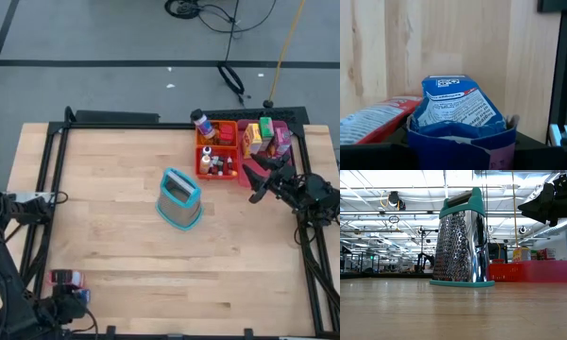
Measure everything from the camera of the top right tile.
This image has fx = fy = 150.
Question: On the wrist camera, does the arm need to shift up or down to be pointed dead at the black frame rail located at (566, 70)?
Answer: Up from the camera's view.

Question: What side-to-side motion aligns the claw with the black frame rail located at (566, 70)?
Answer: Just about 11.6 centimeters to the right.

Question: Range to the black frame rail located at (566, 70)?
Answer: The black frame rail located at (566, 70) sits about 14.5 centimeters away.

